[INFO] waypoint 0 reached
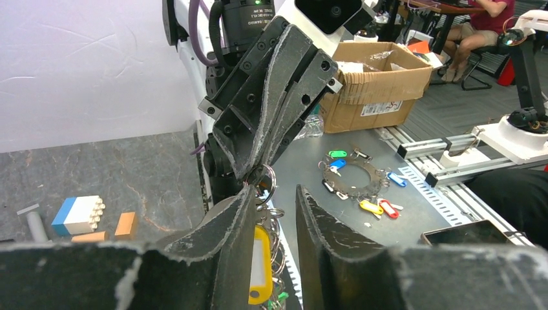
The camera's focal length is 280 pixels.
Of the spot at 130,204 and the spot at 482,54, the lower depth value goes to the spot at 130,204.
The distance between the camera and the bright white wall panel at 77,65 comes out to 637 mm.
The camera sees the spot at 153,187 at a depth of 601 mm.
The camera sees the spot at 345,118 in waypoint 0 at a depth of 763 mm.
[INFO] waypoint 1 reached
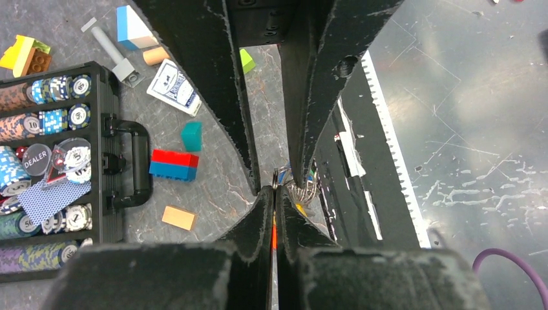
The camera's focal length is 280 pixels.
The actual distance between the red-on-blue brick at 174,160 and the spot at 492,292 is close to 483 mm.
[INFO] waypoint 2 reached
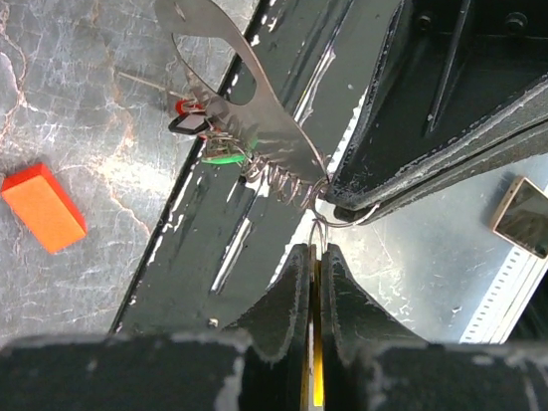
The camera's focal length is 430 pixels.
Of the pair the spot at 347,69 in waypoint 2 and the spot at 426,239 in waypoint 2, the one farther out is the spot at 426,239 in waypoint 2.
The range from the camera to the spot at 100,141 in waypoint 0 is 718 mm.
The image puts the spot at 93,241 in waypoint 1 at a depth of 401 mm.
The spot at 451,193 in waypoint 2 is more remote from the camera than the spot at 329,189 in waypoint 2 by 335 mm.
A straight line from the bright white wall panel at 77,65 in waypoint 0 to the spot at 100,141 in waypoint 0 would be 188 mm long.
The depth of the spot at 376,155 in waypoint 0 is 731 mm.
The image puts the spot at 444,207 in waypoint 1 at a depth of 392 mm.
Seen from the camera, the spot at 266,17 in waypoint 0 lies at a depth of 268 mm.
